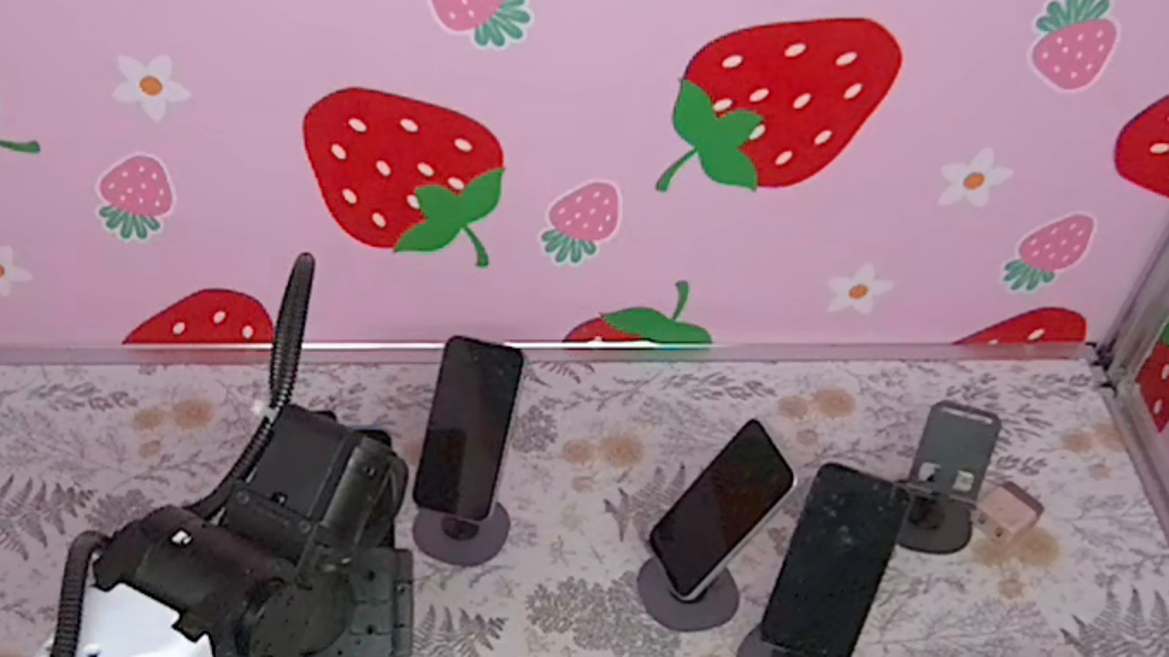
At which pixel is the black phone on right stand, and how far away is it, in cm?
(837, 556), 93.8 cm
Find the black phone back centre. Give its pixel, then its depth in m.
(464, 444), 1.133 m
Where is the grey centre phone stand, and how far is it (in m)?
(681, 616), 1.039 m
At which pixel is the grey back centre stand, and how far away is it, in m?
(456, 538), 1.101 m
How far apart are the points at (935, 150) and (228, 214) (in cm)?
63.4
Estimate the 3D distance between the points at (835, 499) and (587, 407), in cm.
32.2
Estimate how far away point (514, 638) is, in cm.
103.8
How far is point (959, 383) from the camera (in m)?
1.215
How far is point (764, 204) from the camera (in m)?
1.149
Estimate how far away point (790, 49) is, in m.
1.028
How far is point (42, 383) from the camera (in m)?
1.209
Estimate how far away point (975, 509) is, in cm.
108.3
